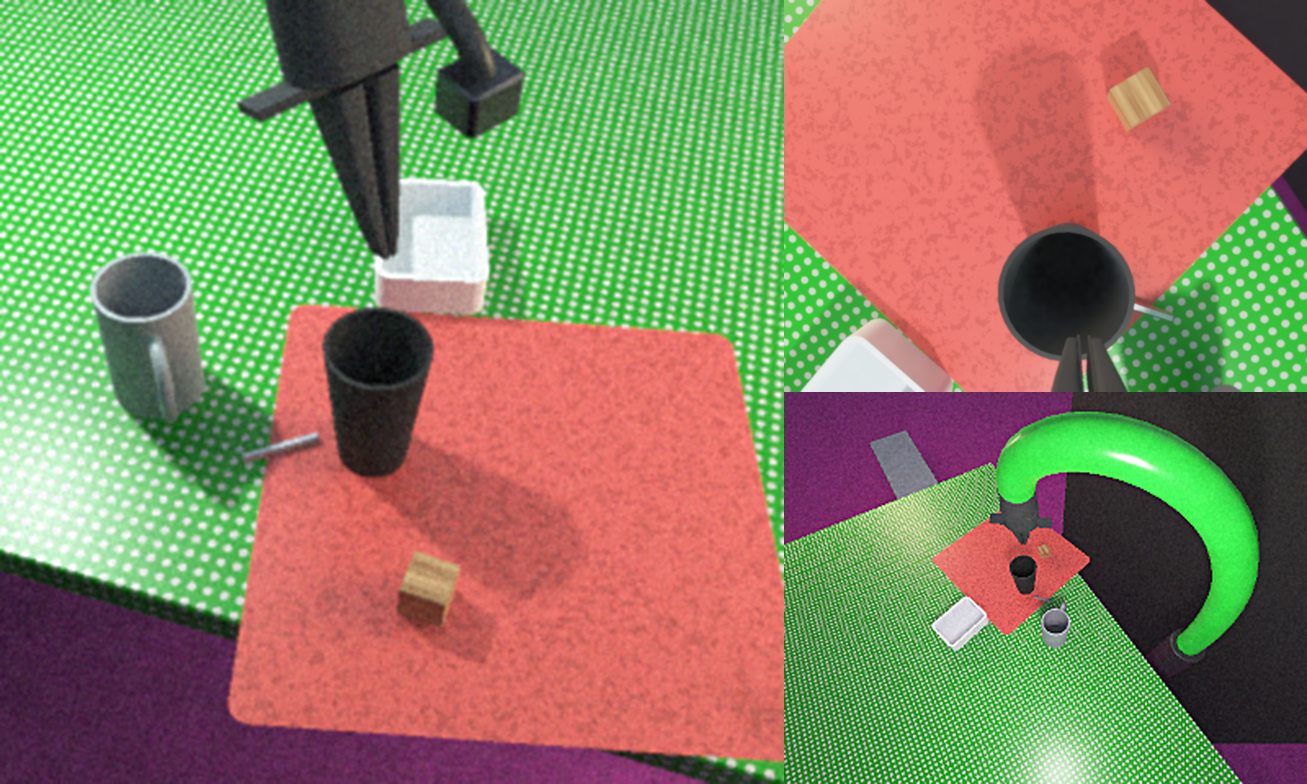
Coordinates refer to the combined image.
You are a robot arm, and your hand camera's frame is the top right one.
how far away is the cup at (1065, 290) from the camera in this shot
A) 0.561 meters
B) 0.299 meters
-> B) 0.299 meters
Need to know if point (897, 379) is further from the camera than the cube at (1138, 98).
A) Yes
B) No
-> A) Yes
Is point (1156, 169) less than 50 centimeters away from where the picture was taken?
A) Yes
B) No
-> A) Yes
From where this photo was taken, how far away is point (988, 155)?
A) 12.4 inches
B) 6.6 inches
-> A) 12.4 inches
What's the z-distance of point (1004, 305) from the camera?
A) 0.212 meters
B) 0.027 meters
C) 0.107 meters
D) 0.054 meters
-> A) 0.212 meters
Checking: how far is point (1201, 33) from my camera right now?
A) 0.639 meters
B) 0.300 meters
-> B) 0.300 meters
